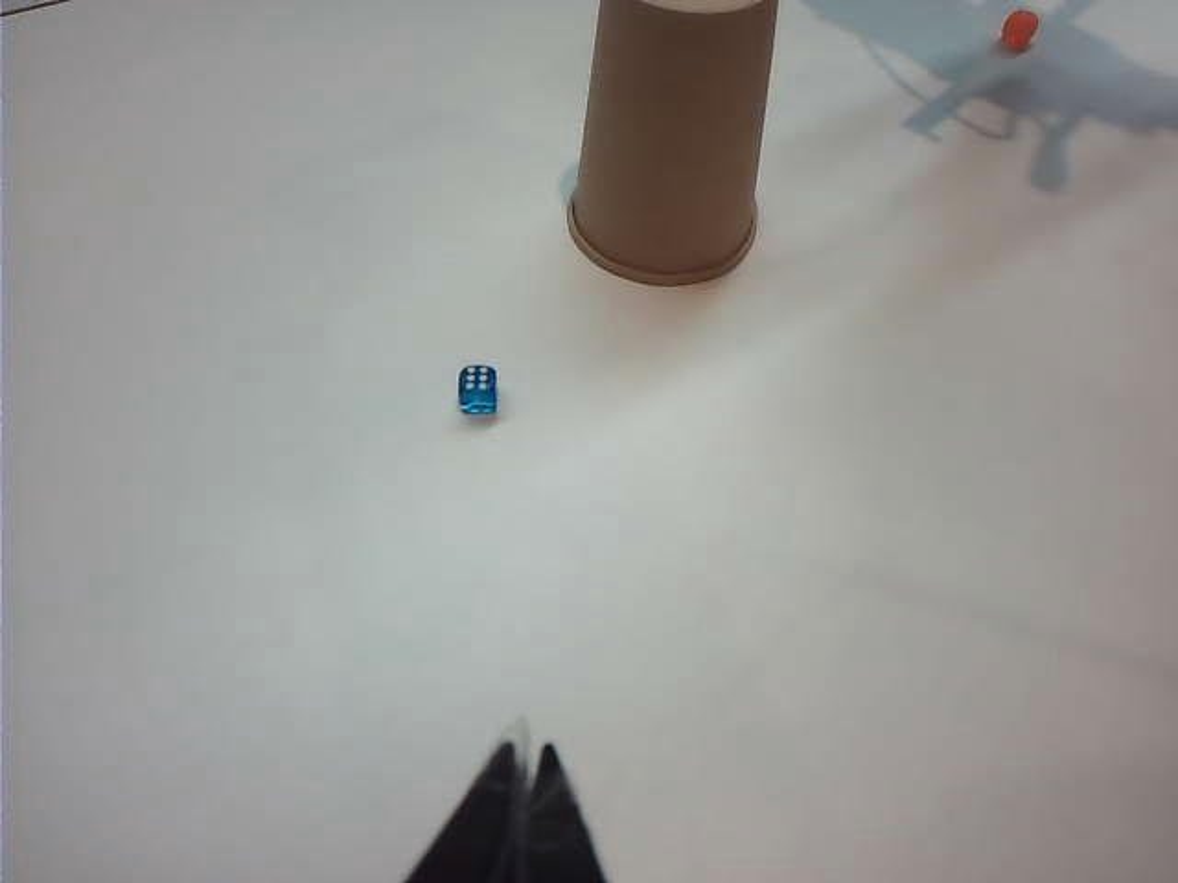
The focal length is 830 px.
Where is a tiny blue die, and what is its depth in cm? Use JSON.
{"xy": [475, 381], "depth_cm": 26.1}
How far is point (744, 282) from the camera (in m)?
0.31
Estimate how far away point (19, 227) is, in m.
0.31
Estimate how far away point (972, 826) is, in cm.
20.4
